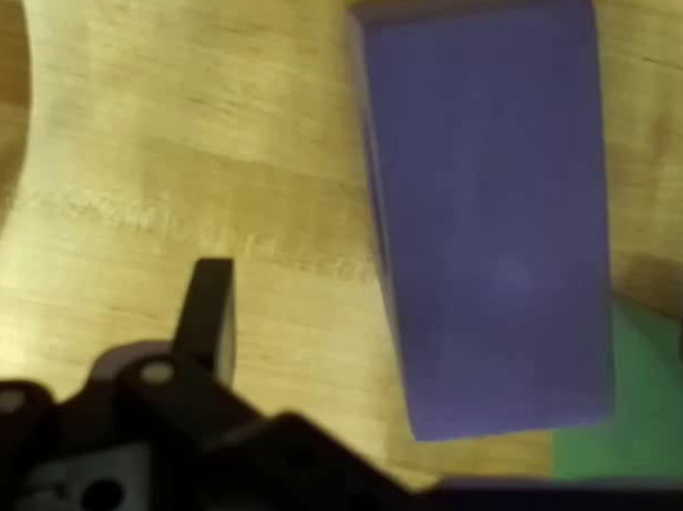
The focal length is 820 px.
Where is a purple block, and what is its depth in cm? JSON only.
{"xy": [476, 62], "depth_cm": 13.0}
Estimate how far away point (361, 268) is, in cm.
22.0
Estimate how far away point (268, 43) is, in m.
0.20
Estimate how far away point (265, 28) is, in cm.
20.4
